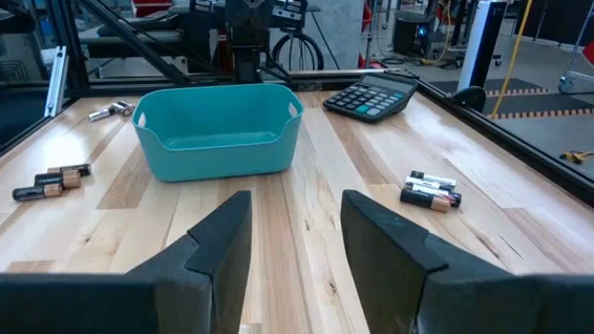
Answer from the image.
> Is the dark copper-ended battery at (28, 193) to the gripper's left or to its right?
left
> Determine the axial distance between the fingertips and the dark copper-ended battery at (28, 193). Give it in cm.
24.7
